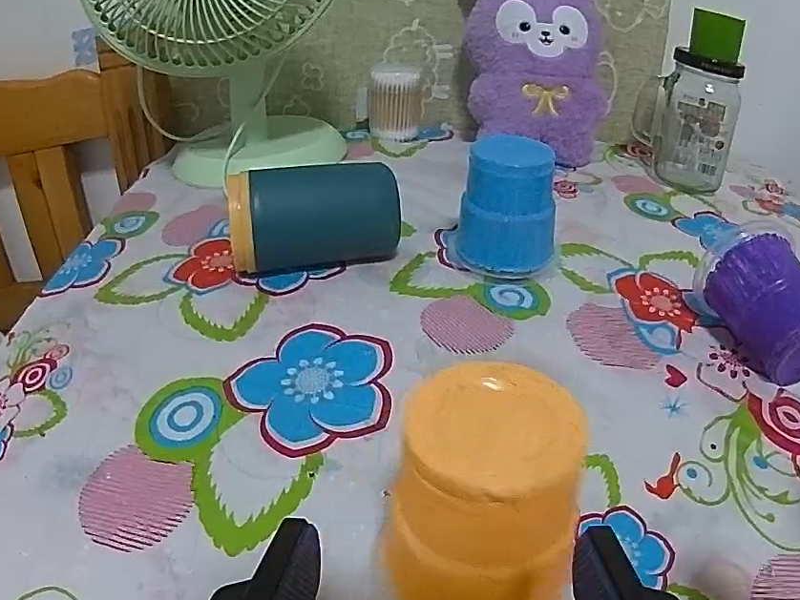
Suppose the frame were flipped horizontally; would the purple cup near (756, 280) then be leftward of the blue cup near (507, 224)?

yes

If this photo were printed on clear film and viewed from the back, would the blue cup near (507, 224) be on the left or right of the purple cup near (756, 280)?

right

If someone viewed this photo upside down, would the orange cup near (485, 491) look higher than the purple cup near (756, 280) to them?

yes

